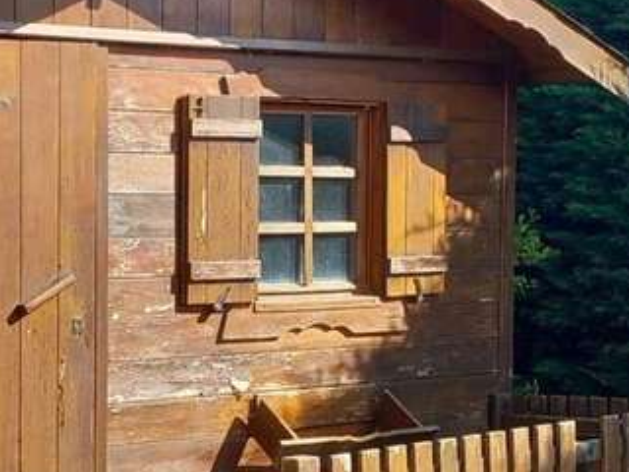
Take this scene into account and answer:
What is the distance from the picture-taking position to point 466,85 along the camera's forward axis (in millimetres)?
7859

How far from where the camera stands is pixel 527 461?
6766 millimetres

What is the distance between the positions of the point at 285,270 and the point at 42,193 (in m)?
1.27

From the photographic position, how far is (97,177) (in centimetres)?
664

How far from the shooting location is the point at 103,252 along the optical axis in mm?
6659

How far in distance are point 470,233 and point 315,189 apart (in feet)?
2.77

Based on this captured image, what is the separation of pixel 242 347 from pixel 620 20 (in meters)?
3.79

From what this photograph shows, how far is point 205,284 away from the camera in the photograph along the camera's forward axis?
693 cm

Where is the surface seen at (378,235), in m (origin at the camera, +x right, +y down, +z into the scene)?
(0.27, 0.00, 7.52)

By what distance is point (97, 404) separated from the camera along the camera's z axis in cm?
667

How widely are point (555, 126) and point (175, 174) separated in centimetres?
392

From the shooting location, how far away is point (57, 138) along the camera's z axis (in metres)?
6.53

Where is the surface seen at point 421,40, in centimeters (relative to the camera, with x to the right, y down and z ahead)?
(46, -85, 765)

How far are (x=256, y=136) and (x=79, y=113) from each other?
79 centimetres

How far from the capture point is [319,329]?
7377mm

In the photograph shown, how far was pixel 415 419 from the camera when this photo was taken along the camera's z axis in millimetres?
7612

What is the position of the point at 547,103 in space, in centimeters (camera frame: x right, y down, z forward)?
(135, -77, 1023)

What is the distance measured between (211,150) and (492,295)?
69.7 inches
